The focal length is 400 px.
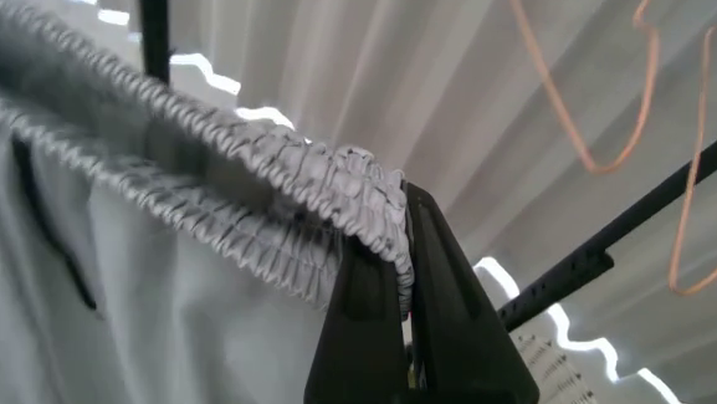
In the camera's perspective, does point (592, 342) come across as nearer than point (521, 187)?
No

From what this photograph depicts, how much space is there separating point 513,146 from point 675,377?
94.9cm

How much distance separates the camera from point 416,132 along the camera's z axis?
1238 mm

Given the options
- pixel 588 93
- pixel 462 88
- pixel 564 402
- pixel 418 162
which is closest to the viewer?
pixel 564 402

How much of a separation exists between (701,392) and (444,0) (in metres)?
1.438

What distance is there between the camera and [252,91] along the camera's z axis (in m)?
1.462

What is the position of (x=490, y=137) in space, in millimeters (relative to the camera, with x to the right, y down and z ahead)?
(372, -180, 1121)

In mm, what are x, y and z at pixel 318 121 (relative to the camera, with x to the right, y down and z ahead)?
(-137, -283, 1419)

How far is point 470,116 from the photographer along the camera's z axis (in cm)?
113.8

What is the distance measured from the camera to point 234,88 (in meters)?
1.509

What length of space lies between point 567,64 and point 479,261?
68.6 cm

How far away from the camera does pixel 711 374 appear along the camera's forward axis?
3.887 ft

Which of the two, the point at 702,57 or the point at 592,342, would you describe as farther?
the point at 592,342

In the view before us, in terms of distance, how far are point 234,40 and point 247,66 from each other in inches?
4.23

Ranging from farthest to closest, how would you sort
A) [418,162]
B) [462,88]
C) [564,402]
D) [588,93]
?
1. [418,162]
2. [462,88]
3. [588,93]
4. [564,402]

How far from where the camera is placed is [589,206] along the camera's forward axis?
1.097 m

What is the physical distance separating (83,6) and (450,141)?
61.77 inches

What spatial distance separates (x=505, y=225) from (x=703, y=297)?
1.786 feet

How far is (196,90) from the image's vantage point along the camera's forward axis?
1.510 metres

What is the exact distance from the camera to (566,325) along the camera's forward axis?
4.454 feet

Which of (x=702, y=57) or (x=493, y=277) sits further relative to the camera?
(x=493, y=277)

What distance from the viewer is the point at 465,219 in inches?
51.88

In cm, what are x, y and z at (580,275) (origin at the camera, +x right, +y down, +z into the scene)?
(28.0, 9.2, 49.4)
